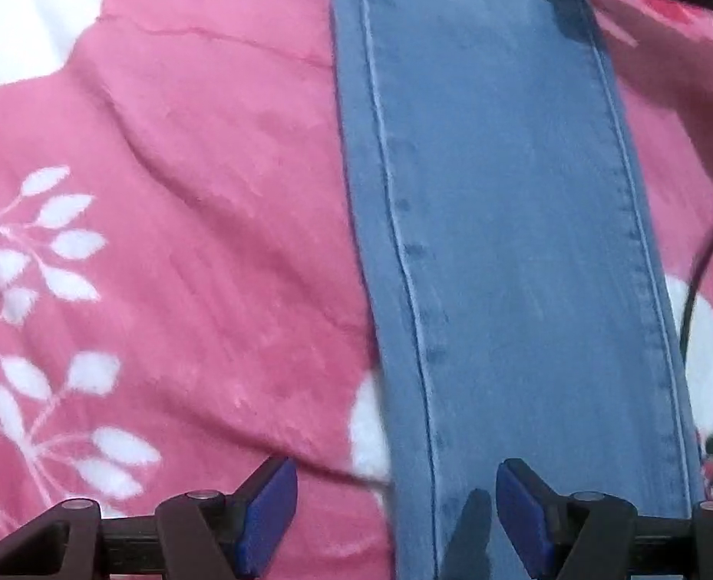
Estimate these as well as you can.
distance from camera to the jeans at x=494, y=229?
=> 178 mm
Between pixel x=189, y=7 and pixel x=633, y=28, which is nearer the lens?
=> pixel x=189, y=7
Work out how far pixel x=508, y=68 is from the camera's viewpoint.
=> 213 mm
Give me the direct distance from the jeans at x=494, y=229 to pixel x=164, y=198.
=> 100 mm
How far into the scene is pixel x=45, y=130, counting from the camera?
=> 156 mm
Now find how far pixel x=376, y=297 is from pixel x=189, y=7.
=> 130 mm
